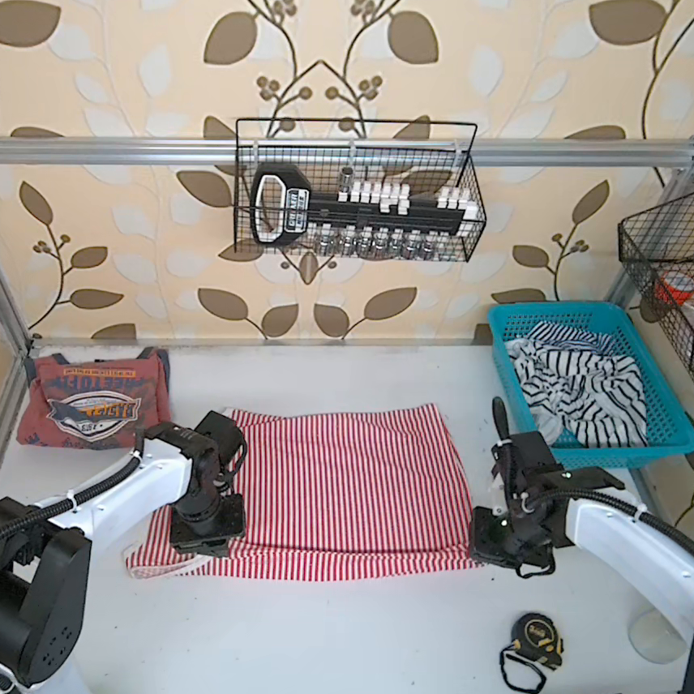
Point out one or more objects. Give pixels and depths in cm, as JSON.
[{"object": "black socket set tool", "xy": [369, 218], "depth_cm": 84.7}, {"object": "black tape measure", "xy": [535, 636], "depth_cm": 83.0}, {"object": "red capped plastic bottle", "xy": [676, 285], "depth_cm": 89.6}, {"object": "black white striped garment", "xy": [575, 383], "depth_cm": 109.0}]
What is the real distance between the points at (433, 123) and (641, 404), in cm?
60.4
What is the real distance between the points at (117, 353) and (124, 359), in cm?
2.9
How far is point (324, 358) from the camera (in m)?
1.227
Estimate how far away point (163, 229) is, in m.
1.052
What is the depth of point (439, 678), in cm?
82.5
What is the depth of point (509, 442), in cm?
72.5
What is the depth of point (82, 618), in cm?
51.5
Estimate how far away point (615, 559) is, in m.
0.566
